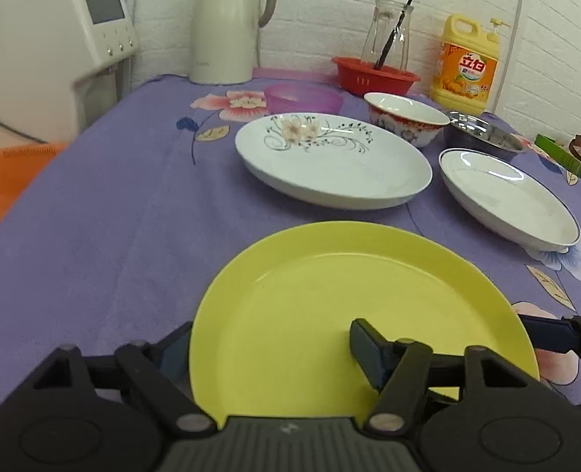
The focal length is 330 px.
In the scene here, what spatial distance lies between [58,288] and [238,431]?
0.169 m

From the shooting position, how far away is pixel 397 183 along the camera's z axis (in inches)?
11.24

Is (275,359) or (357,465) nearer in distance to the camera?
(357,465)

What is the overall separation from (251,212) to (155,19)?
24.75 inches

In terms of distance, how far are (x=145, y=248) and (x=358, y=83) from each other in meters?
0.514

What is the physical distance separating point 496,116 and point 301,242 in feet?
2.587

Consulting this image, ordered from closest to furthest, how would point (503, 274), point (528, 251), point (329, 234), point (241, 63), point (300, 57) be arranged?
point (329, 234) < point (503, 274) < point (528, 251) < point (241, 63) < point (300, 57)

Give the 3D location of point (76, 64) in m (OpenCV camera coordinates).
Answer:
(-0.360, -0.292, 0.410)

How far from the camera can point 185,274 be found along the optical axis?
0.610 ft

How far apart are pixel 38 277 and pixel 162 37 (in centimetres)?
65.0

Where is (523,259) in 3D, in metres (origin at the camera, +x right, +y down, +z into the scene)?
(0.204, 0.019, 0.234)

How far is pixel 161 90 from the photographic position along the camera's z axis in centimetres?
51.1

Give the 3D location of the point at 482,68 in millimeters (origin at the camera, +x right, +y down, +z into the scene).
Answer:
(431, -381, 577)

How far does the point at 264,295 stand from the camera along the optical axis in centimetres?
16.5

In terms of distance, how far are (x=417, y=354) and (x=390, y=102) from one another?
1.279 feet

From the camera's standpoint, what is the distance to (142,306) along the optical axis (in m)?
0.164

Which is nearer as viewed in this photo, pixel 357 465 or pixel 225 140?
pixel 357 465

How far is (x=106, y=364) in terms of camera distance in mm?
83

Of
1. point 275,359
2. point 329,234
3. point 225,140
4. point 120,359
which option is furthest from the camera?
point 225,140

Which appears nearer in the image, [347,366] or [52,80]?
[347,366]

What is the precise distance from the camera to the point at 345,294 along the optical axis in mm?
174

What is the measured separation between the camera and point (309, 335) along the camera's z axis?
15.2 cm

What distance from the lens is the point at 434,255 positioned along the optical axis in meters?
0.184
